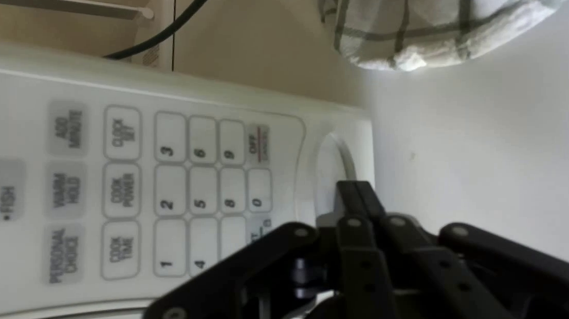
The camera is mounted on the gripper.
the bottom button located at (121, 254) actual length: 1.8 cm
